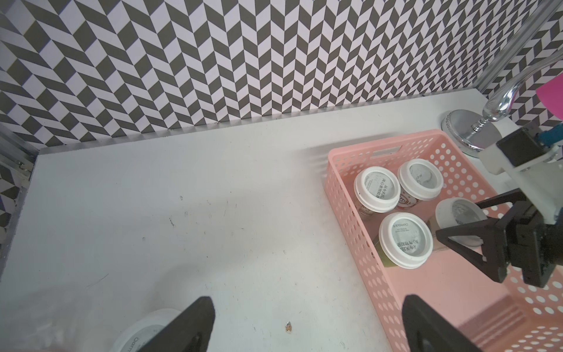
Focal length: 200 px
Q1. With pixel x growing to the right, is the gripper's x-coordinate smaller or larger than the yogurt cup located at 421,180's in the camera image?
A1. smaller

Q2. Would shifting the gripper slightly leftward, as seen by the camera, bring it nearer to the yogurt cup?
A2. no

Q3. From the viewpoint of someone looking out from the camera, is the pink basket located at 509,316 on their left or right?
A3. right

